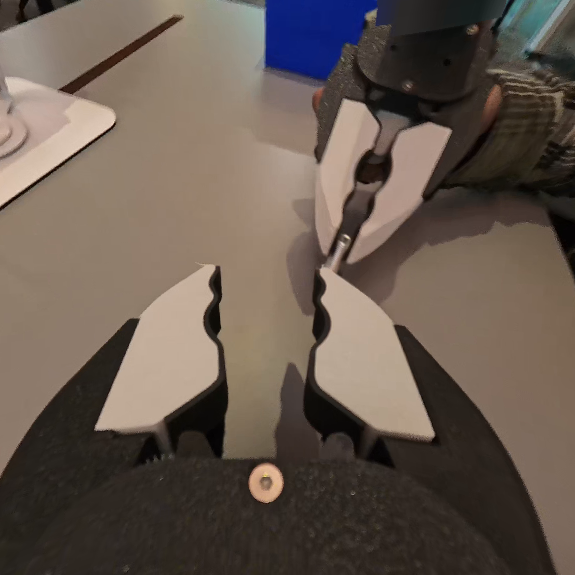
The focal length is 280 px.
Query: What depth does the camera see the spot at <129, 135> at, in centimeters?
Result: 30.1cm.
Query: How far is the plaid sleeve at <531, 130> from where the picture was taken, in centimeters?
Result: 24.1cm.
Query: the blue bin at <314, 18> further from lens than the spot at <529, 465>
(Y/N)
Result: Y.
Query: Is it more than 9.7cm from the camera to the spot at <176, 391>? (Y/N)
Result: N.
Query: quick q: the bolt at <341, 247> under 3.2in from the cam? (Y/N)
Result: N.
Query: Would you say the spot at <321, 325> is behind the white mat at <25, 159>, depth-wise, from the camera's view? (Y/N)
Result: N.
